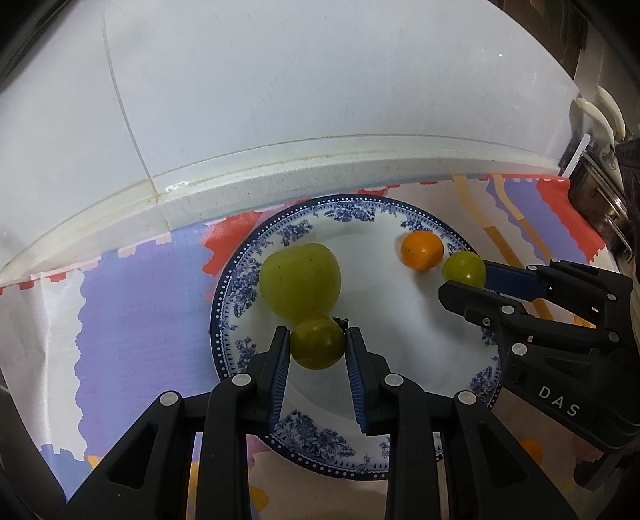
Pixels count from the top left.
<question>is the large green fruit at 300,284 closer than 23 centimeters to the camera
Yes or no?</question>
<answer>Yes.</answer>
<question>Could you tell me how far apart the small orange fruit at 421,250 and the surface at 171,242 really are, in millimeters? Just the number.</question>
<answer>208</answer>
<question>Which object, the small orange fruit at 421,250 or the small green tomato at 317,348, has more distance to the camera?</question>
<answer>small orange fruit</answer>
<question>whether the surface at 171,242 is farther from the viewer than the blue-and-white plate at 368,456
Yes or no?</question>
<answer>Yes.</answer>
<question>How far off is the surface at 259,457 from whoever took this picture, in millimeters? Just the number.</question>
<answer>113</answer>
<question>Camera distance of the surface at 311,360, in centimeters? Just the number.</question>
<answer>10</answer>
